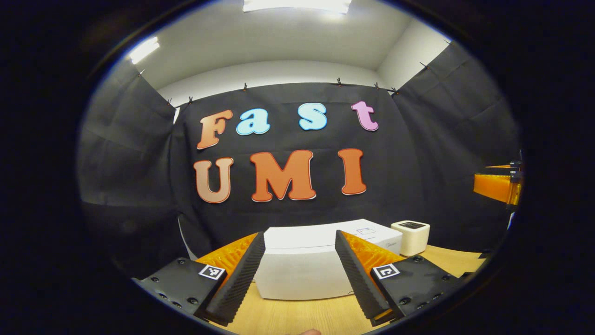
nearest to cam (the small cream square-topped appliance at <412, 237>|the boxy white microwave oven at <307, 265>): the boxy white microwave oven
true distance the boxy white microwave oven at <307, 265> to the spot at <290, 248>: 6.8 cm
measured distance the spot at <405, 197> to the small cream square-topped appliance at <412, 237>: 33.9 cm
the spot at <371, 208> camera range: 73.5 cm
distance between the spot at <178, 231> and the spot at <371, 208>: 131.5 cm
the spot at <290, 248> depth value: 33.7 cm
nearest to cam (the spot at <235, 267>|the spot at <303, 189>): the spot at <235, 267>
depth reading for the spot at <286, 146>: 87.4 cm
